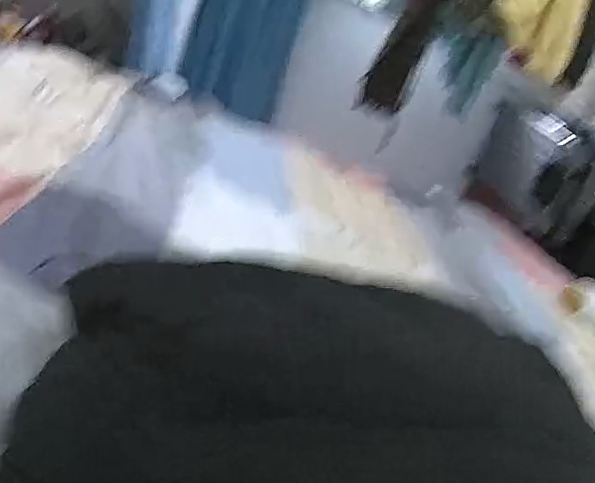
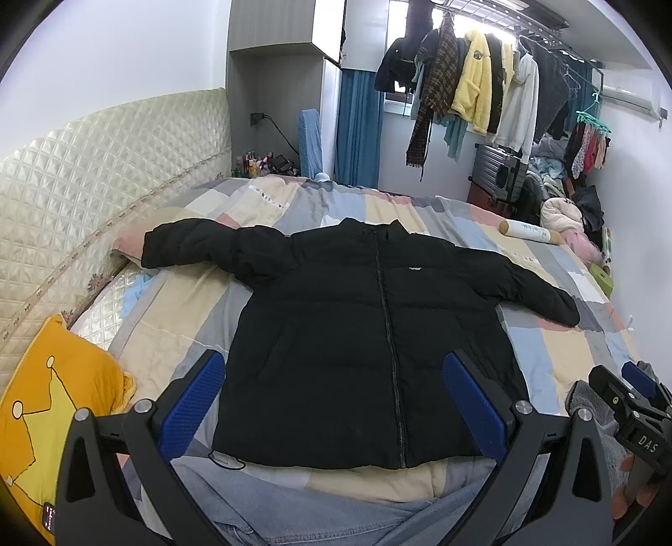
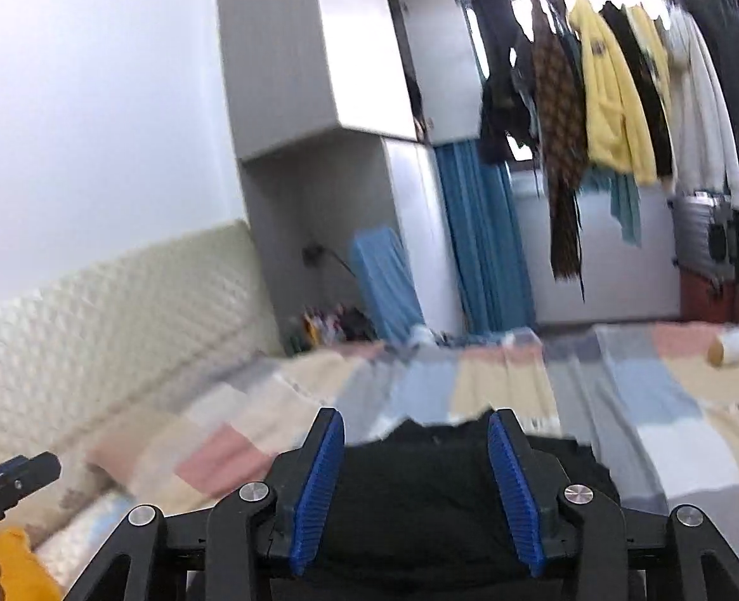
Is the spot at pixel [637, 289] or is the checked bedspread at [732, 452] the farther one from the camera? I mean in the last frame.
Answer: the spot at pixel [637, 289]
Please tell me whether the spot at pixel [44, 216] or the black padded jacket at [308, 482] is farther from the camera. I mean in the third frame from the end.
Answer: the spot at pixel [44, 216]
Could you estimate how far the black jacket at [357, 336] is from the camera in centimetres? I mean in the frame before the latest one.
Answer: ~45.3 centimetres
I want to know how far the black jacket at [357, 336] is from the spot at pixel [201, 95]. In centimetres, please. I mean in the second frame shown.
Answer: ~114.8 centimetres
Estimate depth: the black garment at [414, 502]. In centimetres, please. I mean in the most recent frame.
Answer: ~39.9 centimetres
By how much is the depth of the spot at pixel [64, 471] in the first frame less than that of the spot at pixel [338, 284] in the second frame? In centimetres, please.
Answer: 39.3 centimetres
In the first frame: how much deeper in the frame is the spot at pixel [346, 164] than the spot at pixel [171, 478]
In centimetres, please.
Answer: ~85.7 centimetres
